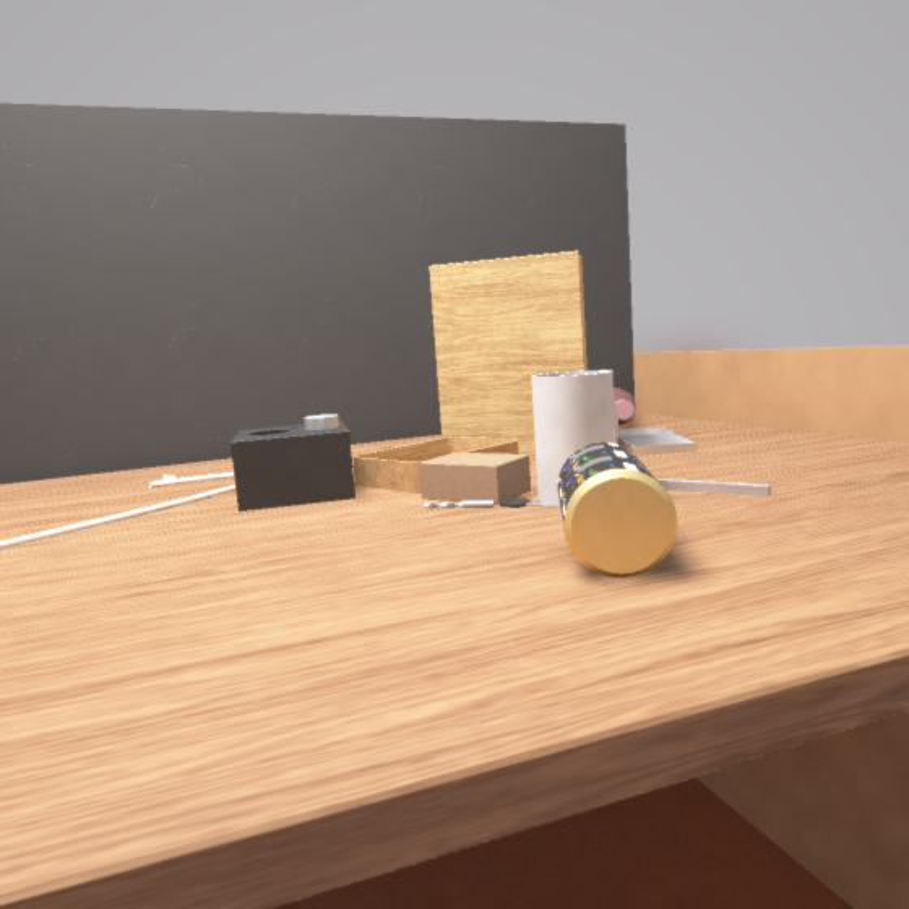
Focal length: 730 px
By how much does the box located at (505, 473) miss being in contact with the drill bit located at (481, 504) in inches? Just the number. 0.3
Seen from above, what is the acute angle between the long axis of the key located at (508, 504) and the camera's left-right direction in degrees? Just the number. 39
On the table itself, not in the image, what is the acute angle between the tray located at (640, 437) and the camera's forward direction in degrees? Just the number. 3
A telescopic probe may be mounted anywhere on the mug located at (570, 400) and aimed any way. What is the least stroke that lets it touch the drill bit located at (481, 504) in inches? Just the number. 1.7
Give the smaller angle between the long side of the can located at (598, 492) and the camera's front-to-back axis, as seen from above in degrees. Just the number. 7
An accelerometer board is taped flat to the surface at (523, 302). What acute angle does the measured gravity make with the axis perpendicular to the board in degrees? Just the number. 90
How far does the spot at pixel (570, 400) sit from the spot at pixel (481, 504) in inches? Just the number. 4.7
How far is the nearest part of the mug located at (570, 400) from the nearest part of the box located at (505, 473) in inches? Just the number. 0.8
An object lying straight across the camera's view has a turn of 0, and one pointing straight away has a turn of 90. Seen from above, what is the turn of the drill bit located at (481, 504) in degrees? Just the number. 13
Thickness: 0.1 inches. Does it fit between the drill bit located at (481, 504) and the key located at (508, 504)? Yep.
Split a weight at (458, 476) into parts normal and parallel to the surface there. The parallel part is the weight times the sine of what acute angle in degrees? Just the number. 90
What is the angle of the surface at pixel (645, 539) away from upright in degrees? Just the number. 0
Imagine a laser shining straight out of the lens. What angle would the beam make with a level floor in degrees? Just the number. 9
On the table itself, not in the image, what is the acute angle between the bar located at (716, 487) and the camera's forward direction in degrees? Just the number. 52
